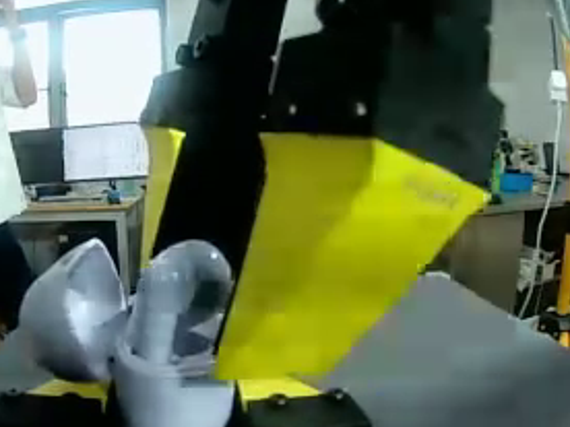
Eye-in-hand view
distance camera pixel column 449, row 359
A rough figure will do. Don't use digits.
forty-four centimetres
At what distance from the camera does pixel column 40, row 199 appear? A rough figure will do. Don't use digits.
two hundred fifteen centimetres
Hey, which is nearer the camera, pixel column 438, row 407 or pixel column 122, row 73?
pixel column 438, row 407
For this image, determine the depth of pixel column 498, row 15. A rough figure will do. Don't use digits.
two hundred eighty-one centimetres
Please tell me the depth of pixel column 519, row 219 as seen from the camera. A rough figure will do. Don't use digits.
one hundred fifty-six centimetres
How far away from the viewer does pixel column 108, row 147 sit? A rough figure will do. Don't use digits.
two hundred thirty-eight centimetres
